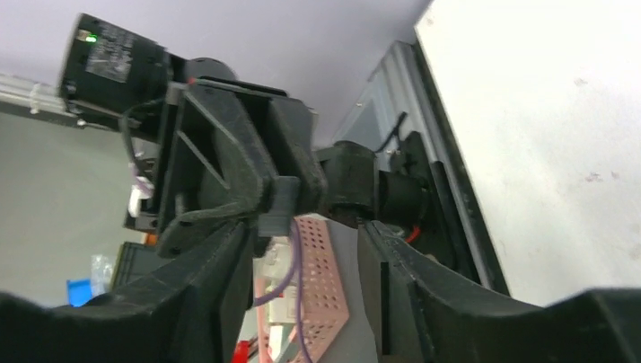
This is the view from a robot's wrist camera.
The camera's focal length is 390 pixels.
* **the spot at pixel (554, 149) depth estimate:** 33.5cm
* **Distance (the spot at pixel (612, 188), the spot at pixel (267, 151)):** 26.1cm
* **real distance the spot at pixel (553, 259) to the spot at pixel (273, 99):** 26.7cm
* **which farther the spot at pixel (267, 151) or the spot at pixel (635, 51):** The spot at pixel (635, 51)
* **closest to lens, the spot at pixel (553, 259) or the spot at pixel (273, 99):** The spot at pixel (273, 99)
